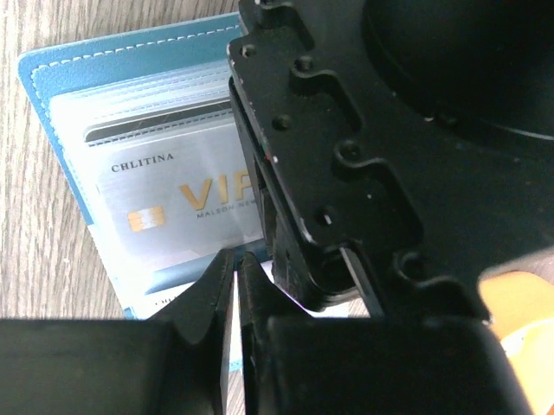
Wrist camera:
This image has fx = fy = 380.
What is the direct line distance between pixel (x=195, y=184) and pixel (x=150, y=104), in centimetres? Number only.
2.9
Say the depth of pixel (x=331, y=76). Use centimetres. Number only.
6.9
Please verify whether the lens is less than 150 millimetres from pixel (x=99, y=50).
yes
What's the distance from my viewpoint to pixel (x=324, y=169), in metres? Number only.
0.066
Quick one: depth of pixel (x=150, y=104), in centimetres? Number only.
10.5
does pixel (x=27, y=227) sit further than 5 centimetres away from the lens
yes
